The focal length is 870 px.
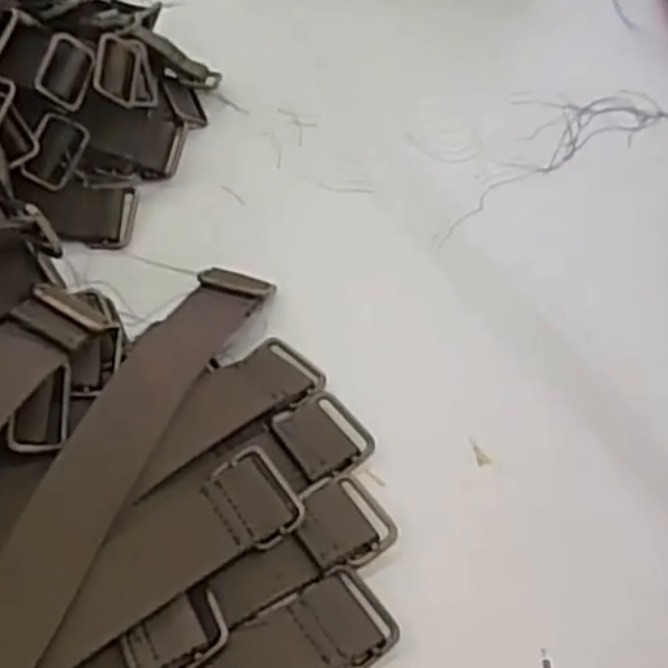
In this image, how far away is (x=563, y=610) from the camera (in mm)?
407

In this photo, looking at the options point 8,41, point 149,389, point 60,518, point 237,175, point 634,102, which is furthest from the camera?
point 634,102

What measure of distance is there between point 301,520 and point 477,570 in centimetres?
8.6

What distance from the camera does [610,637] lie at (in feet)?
1.32

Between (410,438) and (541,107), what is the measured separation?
314 mm

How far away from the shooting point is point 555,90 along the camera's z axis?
0.66 meters

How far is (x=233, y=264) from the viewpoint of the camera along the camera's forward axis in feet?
1.74

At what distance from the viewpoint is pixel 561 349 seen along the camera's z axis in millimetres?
486

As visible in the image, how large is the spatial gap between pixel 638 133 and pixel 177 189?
33.6 cm

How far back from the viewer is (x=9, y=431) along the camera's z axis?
1.239 ft

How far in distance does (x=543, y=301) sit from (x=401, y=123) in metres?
0.18

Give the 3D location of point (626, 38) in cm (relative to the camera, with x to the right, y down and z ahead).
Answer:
(24.2, -24.6, 71.3)

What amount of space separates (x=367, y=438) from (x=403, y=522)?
47 millimetres

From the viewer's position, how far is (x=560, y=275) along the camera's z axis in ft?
1.74

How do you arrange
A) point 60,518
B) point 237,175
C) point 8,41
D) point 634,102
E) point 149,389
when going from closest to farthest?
point 60,518 < point 149,389 < point 8,41 < point 237,175 < point 634,102

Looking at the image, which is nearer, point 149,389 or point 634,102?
point 149,389

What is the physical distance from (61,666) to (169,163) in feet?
1.03

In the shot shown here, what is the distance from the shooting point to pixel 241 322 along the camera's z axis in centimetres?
47.5

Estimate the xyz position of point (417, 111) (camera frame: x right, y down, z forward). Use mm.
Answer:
(59, -160, 614)

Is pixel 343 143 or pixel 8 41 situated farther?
pixel 343 143

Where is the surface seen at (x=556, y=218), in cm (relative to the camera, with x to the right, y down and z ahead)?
(14.3, -7.6, 56.1)

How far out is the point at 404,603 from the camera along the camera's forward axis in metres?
0.40

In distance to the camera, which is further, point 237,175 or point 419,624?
point 237,175
